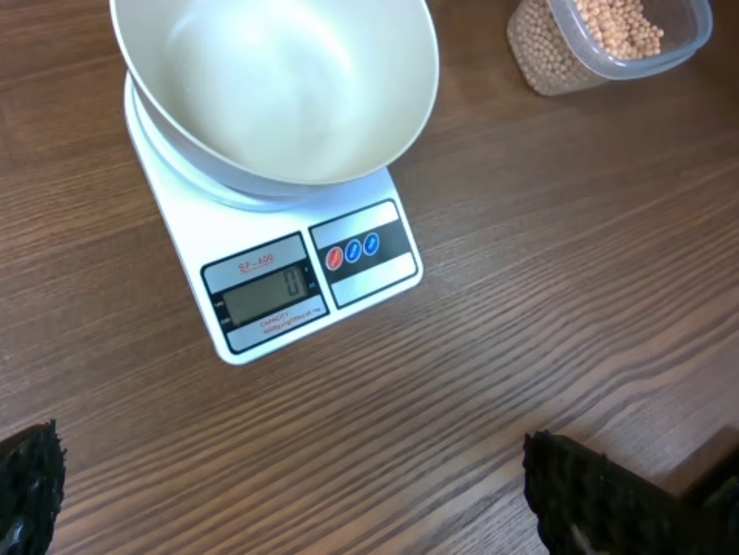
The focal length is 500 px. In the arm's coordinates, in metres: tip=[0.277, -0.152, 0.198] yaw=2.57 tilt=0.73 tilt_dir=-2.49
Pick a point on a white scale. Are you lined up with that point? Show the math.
White scale: at (293, 261)
Going straight down, the gripper lands at: (195, 410)
Error right in the picture ≈ 0.053 m
Error up in the picture ≈ 0.090 m
Picture right, in the arm's axes = (cos(yaw), sin(yaw)) = (cos(2.57), sin(2.57)) = (-0.841, 0.541)
Picture up, in the arm's axes = (-sin(yaw), cos(yaw)) = (-0.541, -0.841)
Move = error right * picture right + error up * picture up = 0.053 * (-0.841, 0.541) + 0.090 * (-0.541, -0.841) = (-0.093, -0.047) m
Goal = tip + move = (0.277, -0.152) + (-0.093, -0.047) = (0.184, -0.199) m
Length of the move = sqrt((-0.093)^2 + (-0.047)^2) = 0.104 m
Lined up (within 0.02 m)? 0.104 >= 0.02, so no
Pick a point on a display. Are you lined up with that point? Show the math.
Display: at (279, 287)
Going straight down, the gripper lands at: (195, 410)
Error right in the picture ≈ 0.045 m
Error up in the picture ≈ 0.073 m
Picture right, in the arm's axes = (cos(yaw), sin(yaw)) = (cos(2.57), sin(2.57)) = (-0.841, 0.541)
Picture up, in the arm's axes = (-sin(yaw), cos(yaw)) = (-0.541, -0.841)
Move = error right * picture right + error up * picture up = 0.045 * (-0.841, 0.541) + 0.073 * (-0.541, -0.841) = (-0.077, -0.037) m
Goal = tip + move = (0.277, -0.152) + (-0.077, -0.037) = (0.200, -0.189) m
Length of the move = sqrt((-0.077)^2 + (-0.037)^2) = 0.085 m
Lined up (within 0.02 m)? 0.085 >= 0.02, so no
